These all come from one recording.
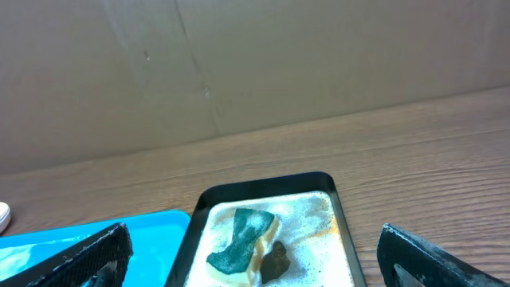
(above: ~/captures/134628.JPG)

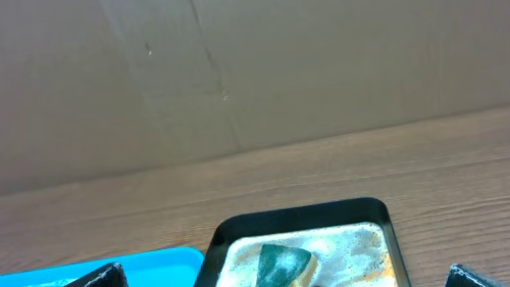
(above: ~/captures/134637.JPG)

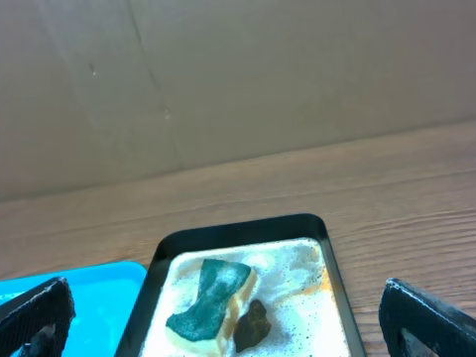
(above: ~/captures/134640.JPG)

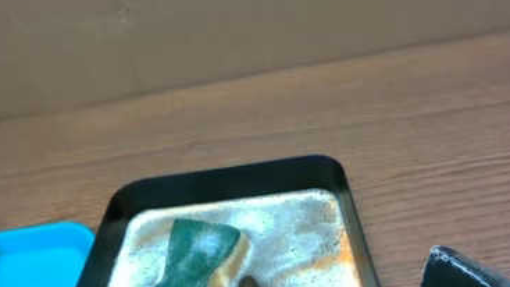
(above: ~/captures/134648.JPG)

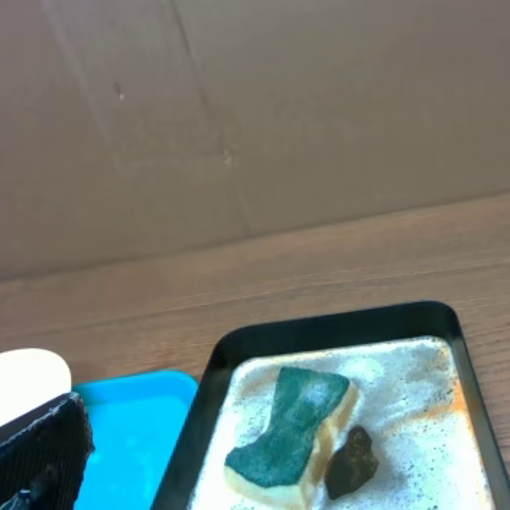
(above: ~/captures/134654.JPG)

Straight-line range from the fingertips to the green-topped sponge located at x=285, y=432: 205 millimetres.
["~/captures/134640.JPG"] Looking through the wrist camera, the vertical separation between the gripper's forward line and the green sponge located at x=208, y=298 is 147 millimetres down.
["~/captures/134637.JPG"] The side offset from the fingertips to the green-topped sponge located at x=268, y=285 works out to 14 millimetres to the left.
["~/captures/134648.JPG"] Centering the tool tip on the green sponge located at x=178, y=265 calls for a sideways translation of 17 millimetres to the left.
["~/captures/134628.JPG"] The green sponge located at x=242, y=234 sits 211 millimetres from the gripper's fingertips.
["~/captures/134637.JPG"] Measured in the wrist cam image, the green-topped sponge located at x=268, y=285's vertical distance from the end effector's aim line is 147 millimetres down.
